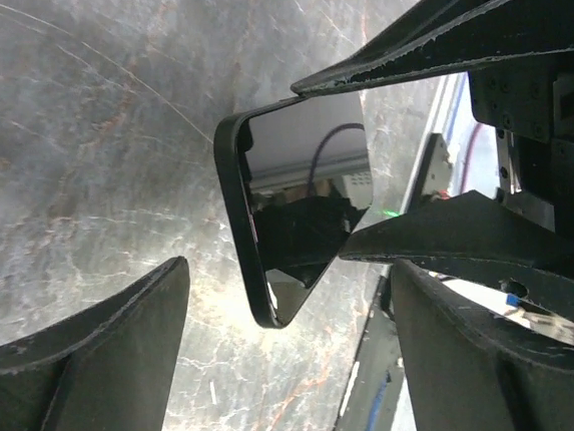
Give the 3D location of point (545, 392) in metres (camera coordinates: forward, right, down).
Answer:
(0.054, 0.033, 0.023)

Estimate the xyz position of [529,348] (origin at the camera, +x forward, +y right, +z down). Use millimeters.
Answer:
(73, 42, 23)

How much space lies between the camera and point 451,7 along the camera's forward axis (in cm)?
15.7

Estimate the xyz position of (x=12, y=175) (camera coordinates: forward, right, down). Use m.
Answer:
(0.144, -0.091, -0.013)

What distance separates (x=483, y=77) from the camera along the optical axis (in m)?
0.181

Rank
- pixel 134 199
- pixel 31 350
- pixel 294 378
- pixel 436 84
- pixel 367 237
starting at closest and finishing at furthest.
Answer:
pixel 31 350 → pixel 134 199 → pixel 367 237 → pixel 294 378 → pixel 436 84

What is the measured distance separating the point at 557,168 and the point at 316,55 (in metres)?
0.169

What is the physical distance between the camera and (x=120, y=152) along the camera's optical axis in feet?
0.572

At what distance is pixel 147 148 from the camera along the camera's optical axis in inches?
7.26

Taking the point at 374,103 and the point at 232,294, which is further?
the point at 374,103

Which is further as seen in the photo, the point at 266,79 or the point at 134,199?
the point at 266,79

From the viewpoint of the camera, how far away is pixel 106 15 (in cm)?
16.5

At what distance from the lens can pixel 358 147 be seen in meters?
0.227

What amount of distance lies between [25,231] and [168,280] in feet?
0.215

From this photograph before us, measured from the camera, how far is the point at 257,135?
13.4cm

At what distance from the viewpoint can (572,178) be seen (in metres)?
0.150

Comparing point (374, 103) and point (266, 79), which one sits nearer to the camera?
point (266, 79)

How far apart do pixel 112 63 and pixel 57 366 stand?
13.6 cm

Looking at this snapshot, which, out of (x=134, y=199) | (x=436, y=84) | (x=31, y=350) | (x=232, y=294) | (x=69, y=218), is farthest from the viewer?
(x=436, y=84)

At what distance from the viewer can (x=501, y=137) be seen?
0.637 ft

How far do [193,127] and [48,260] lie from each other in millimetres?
85

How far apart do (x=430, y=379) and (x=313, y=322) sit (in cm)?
20.5

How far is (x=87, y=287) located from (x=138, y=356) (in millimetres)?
84
